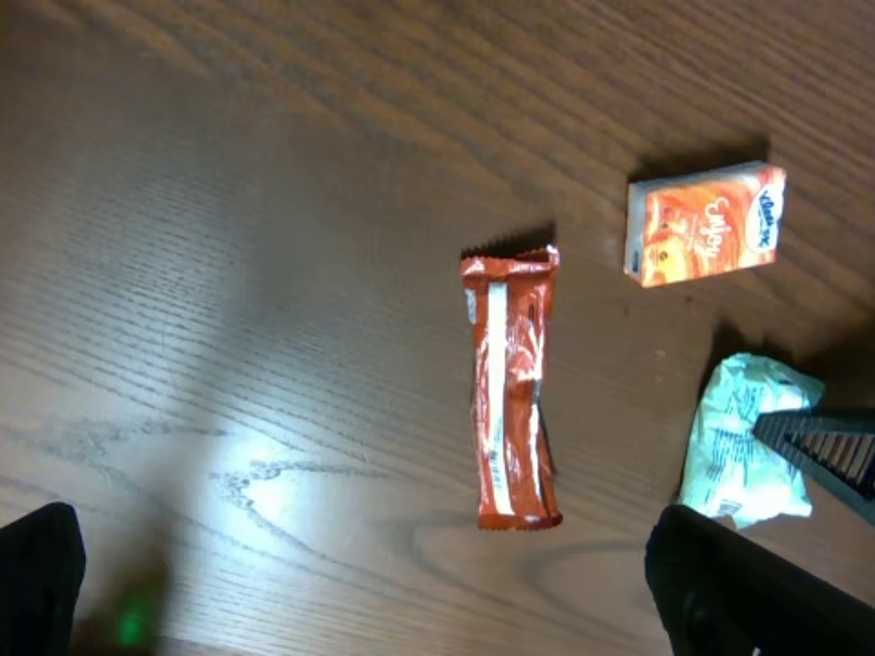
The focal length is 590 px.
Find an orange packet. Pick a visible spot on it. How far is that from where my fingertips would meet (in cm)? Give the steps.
Where the fingertips would meet: pixel (357, 539), depth ≈ 9.5 cm
Orange packet: pixel (700, 217), depth ≈ 29.7 cm
Ahead = object depth − fingertip depth = 29.7 − 9.5 = 20.2 cm
Right of the fingertips ≈ 17.1 cm
Down from the fingertips ≈ -9.0 cm
Straight-line distance = √(ahead² + right² + down²) = √(20.2² + 17.1² + (-9.0)²) = 28.0 cm
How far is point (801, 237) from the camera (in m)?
0.341
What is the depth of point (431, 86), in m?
0.292
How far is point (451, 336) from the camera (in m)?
0.340
